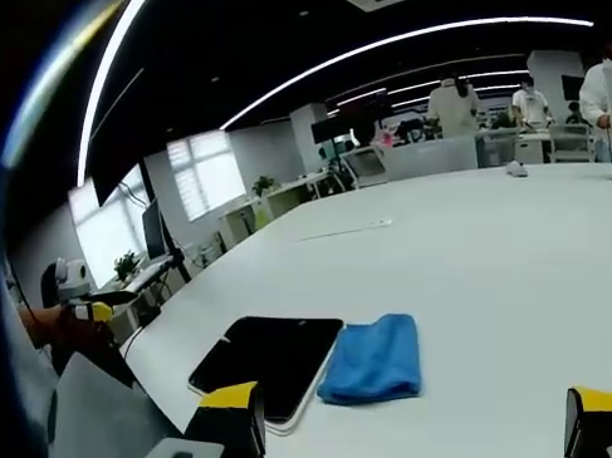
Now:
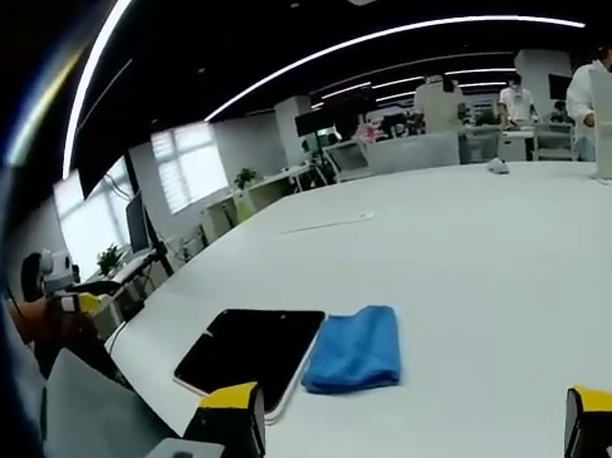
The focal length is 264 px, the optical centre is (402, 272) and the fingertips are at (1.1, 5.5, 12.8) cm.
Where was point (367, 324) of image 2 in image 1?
[386, 333]
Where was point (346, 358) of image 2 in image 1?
[363, 368]
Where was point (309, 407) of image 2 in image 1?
[325, 418]
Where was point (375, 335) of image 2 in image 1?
[394, 345]
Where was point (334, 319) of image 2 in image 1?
[353, 328]
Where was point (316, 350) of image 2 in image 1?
[333, 360]
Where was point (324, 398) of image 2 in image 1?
[341, 409]
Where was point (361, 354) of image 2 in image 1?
[379, 364]
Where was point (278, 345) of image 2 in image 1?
[295, 353]
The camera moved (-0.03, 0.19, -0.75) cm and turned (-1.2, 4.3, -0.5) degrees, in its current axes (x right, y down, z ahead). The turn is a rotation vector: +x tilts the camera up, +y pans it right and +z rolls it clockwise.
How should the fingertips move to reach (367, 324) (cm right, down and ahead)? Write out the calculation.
In image 1: (386, 333)
Lens distortion: small
With the camera's turn undone = (386, 333) rotated by (1.2, -4.3, 0.5) degrees = (366, 327)
Shift in y = 327 − 324 = 3 px, too small to triangulate
Estimated depth ≈ 27.8 cm
Right of the camera = (x − centre x) × depth ÷ focal length = (367 − 402) × 27.8 ÷ 264 = -3.7 cm
Down from the camera = (y − centre y) × depth ÷ focal length = (324 − 272) × 27.8 ÷ 264 = 5.5 cm
From the fingertips = (right, down, depth) − fingertips = (-3.7, 5.5, 27.8) − (1.1, 5.5, 12.8) = (-4.8, 0.0, 15.0) cm
Is that point where the fingertips would close? no
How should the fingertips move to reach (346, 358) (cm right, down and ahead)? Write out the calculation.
In image 1: (363, 368)
Lens distortion: small
With the camera's turn undone = (363, 368) rotated by (1.2, -4.3, 0.5) degrees = (342, 363)
Shift in y = 363 − 358 = 5 px, too small to triangulate
Estimated depth ≈ 24.3 cm
Right of the camera ≈ -5.5 cm
Down from the camera ≈ 8.4 cm
From the fingertips = (right, down, depth) − fingertips = (-5.5, 8.4, 24.3) − (1.1, 5.5, 12.8) = (-6.6, 2.9, 11.5) cm
Is that point where the fingertips would close? no
